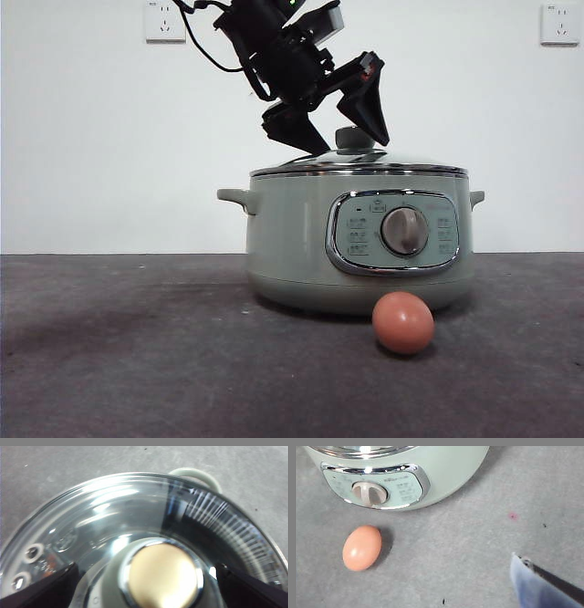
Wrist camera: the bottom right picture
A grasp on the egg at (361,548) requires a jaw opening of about 4.6 centimetres.
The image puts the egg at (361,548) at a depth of 37.1 centimetres.
